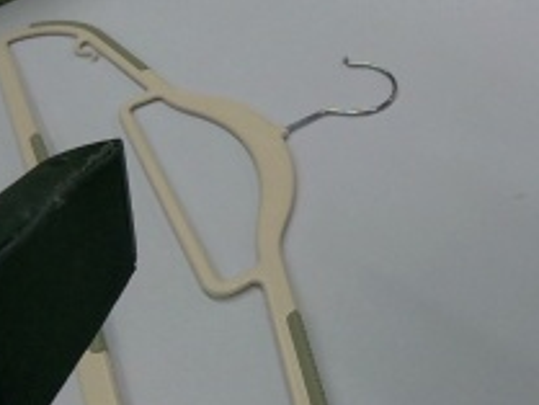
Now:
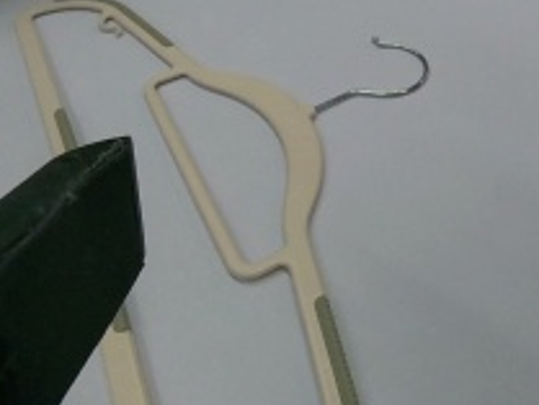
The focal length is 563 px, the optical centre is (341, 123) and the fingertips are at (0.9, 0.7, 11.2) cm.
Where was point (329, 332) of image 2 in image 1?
[301, 346]
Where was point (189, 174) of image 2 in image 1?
[164, 195]
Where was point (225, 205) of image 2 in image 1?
[200, 224]
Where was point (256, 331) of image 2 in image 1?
[230, 347]
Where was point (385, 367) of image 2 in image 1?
[356, 378]
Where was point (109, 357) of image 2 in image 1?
[85, 377]
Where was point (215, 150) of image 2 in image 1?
[190, 171]
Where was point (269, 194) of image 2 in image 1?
[243, 213]
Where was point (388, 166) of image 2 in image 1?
[358, 182]
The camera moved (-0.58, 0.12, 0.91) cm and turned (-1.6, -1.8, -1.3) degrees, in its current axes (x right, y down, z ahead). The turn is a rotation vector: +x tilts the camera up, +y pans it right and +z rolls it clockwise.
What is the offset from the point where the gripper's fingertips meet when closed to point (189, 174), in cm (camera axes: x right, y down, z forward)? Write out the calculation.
In image 1: (164, 195)
Lens distortion: small
With the camera's turn undone = (164, 195) rotated by (1.6, 1.8, 1.3) degrees = (182, 175)
Parallax in x = 182 - 189 = -7 px, too small to triangulate
Depth by eye: about 27.6 cm
Right of the camera = (x - centre x) * depth / focal length = (189 - 341) * 27.6 / 563 = -7.5 cm
Down from the camera = (y - centre y) * depth / focal length = (174 - 123) * 27.6 / 563 = 2.5 cm
Offset = (right, down, depth) - fingertips = (-7.5, 2.5, 27.6) - (0.9, 0.7, 11.2) = (-8.4, 1.8, 16.4) cm
Would the fingertips close on that exact spot? no
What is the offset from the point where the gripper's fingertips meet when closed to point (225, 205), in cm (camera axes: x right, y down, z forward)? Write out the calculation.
In image 1: (200, 224)
Lens distortion: small
With the camera's turn undone = (200, 224) rotated by (1.6, 1.8, 1.3) degrees = (217, 204)
Parallax in x = 217 - 225 = -8 px, too small to triangulate
Depth by eye: about 26.2 cm
Right of the camera = (x - centre x) * depth / focal length = (225 - 341) * 26.2 / 563 = -5.4 cm
Down from the camera = (y - centre y) * depth / focal length = (205 - 123) * 26.2 / 563 = 3.8 cm
Offset = (right, down, depth) - fingertips = (-5.4, 3.8, 26.2) - (0.9, 0.7, 11.2) = (-6.3, 3.1, 15.0) cm
Would the fingertips close on that exact spot? no
